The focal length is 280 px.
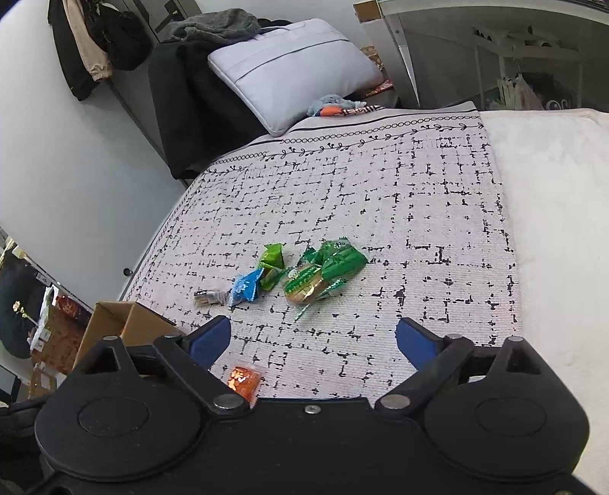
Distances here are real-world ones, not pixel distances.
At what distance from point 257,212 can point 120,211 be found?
1.290 m

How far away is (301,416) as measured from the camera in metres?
0.054

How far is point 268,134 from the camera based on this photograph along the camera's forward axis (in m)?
0.602

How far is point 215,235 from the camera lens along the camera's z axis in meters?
0.476

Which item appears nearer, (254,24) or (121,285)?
(254,24)

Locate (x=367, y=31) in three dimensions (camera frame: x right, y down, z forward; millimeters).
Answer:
(97, -385, 383)

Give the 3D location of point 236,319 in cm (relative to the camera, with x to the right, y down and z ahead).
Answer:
(-9.8, 8.8, 35.2)

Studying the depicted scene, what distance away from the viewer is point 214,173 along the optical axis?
24.75 inches

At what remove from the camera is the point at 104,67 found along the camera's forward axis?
82.9 cm

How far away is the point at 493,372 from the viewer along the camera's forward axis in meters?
0.061

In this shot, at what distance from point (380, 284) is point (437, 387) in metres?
0.224

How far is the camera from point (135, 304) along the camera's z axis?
299 mm

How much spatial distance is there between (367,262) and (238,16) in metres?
0.752

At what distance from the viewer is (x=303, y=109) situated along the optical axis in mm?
574

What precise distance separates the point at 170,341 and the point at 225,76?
658 millimetres

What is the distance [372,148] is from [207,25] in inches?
23.17

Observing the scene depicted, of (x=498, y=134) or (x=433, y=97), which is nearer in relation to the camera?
(x=498, y=134)

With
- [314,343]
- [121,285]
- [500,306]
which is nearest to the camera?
[500,306]

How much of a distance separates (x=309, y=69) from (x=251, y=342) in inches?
23.85

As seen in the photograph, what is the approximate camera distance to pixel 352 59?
63.5 centimetres

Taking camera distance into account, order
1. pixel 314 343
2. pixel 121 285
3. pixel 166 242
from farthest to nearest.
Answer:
pixel 121 285 > pixel 166 242 > pixel 314 343

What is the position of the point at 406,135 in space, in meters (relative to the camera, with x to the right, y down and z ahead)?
(0.153, -0.188, 0.419)

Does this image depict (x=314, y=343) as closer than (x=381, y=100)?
Yes
